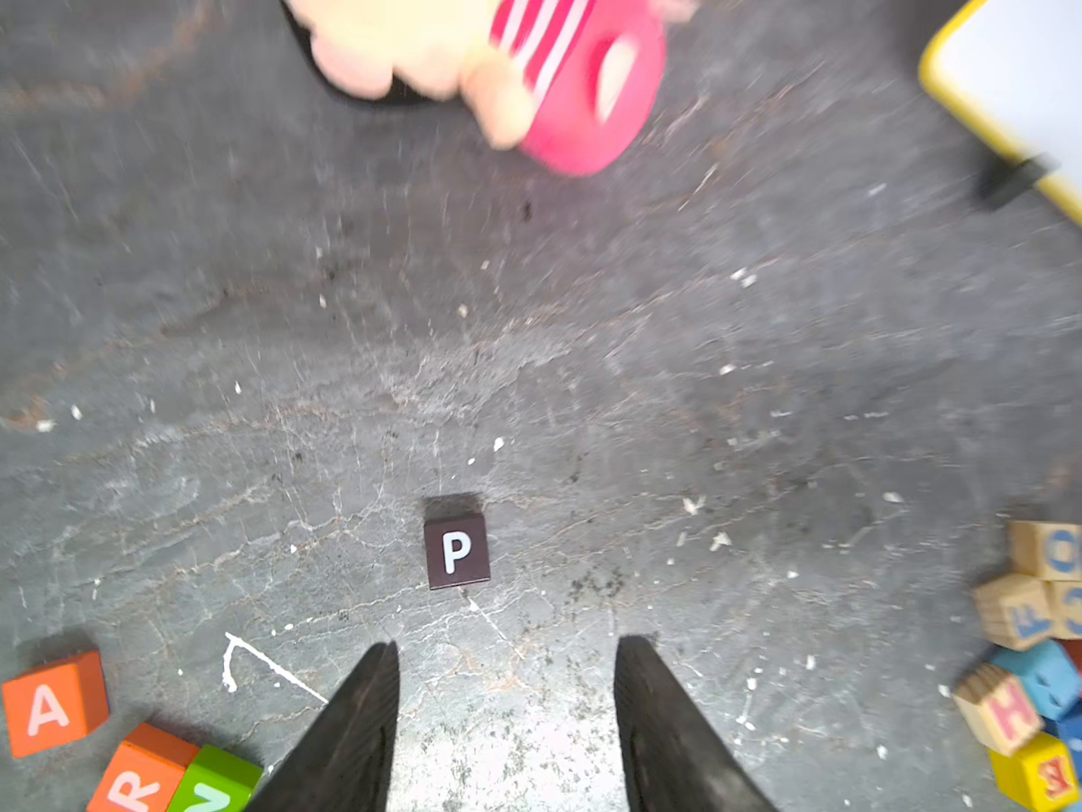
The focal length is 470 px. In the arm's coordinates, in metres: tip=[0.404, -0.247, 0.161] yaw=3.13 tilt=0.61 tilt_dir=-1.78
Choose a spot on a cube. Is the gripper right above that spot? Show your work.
Cube: at (1047, 544)
Where the gripper would land: (471, 553)
Error right in the picture ≈ 0.333 m
Error up in the picture ≈ -0.005 m
Picture right, in the arm's axes = (cos(yaw), sin(yaw)) = (cos(3.13), sin(3.13)) = (-1.000, 0.012)
Picture up, in the arm's axes = (-sin(yaw), cos(yaw)) = (-0.012, -1.000)
Move = error right * picture right + error up * picture up = 0.333 * (-1.000, 0.012) + (-0.005) * (-0.012, -1.000) = (-0.333, 0.009) m
New position = tip + move = (0.404, -0.247) + (-0.333, 0.009) = (0.071, -0.238) m
Distance to move = sqrt((-0.333)^2 + 0.009^2) = 0.333 m
Lined up (within 0.02 m)? 0.333 >= 0.02, so no
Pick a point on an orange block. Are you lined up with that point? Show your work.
Orange block: at (150, 762)
Where the gripper would land: (471, 553)
Error right in the picture ≈ -0.138 m
Error up in the picture ≈ -0.080 m
Picture right, in the arm's axes = (cos(yaw), sin(yaw)) = (cos(3.13), sin(3.13)) = (-1.000, 0.012)
Picture up, in the arm's axes = (-sin(yaw), cos(yaw)) = (-0.012, -1.000)
Move = error right * picture right + error up * picture up = -0.138 * (-1.000, 0.012) + (-0.080) * (-0.012, -1.000) = (0.139, 0.078) m
New position = tip + move = (0.404, -0.247) + (0.139, 0.078) = (0.543, -0.169) m
Distance to move = sqrt(0.139^2 + 0.078^2) = 0.159 m
Lined up (within 0.02 m)? 0.159 >= 0.02, so no
